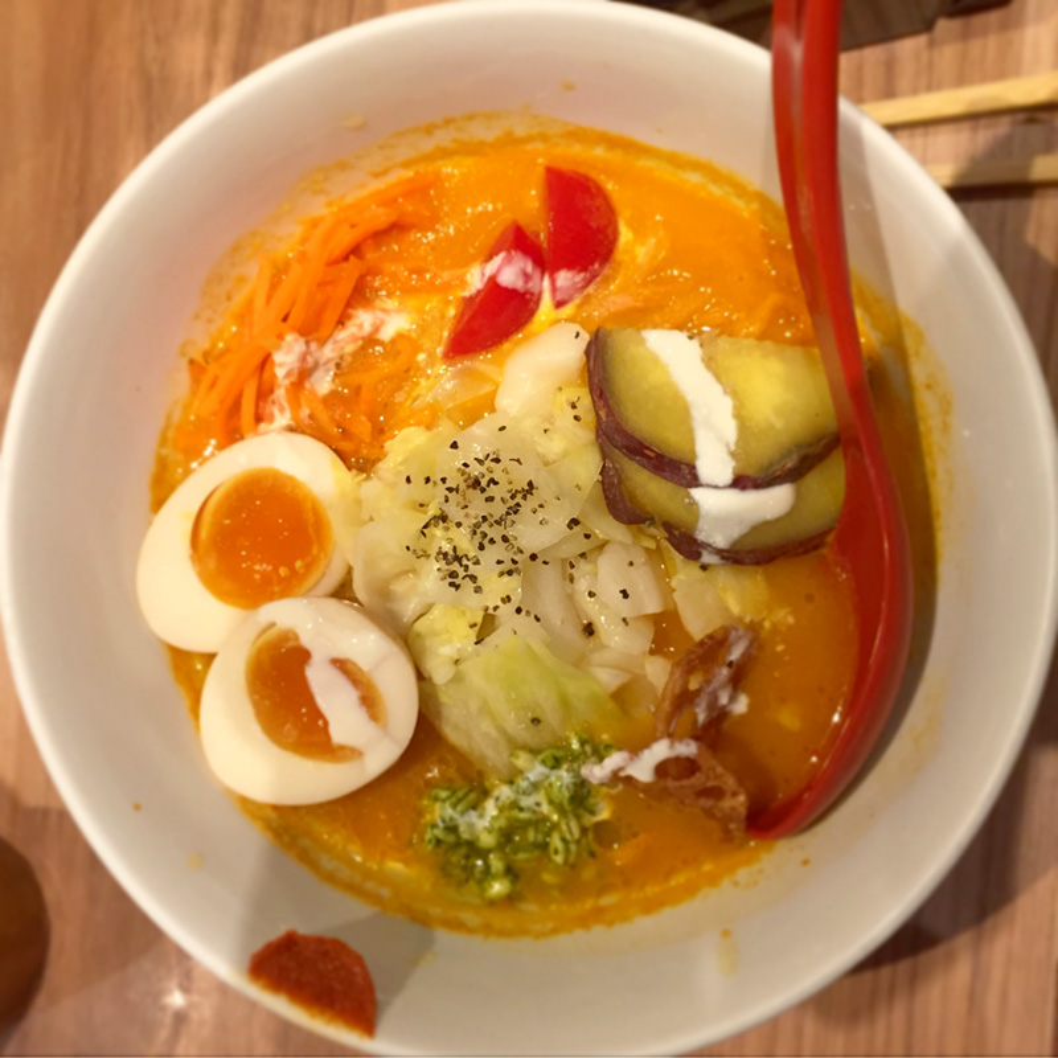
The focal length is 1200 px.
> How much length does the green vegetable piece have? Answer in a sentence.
The estimated length of the green vegetable piece is 4.2 centimeters.
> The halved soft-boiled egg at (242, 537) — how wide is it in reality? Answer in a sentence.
The width across the halved soft-boiled egg at (242, 537) works out to 3.5 centimeters.
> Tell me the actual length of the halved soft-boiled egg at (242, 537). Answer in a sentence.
The true length of the halved soft-boiled egg at (242, 537), not its pixel size, is 5.4 centimeters.
